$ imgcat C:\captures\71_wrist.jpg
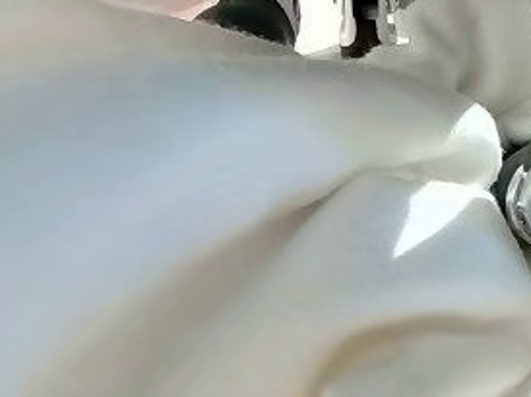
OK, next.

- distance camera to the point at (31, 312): 102 millimeters
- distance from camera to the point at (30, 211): 101 millimeters
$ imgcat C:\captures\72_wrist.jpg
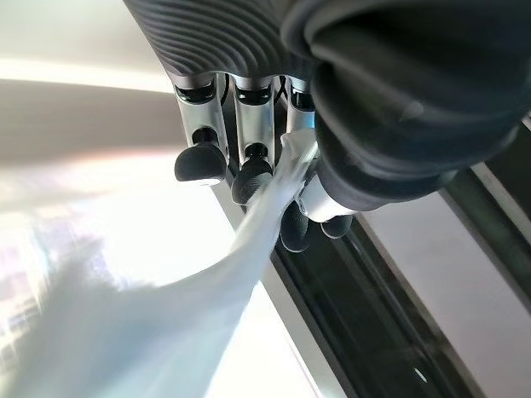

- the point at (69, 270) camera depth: 89 millimeters
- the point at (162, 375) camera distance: 77 millimeters
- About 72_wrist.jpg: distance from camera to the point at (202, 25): 73 millimeters
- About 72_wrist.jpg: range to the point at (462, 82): 42 millimeters
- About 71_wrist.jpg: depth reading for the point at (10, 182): 101 millimeters
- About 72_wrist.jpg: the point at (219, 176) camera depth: 138 millimeters
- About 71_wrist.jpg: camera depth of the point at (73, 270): 101 millimeters
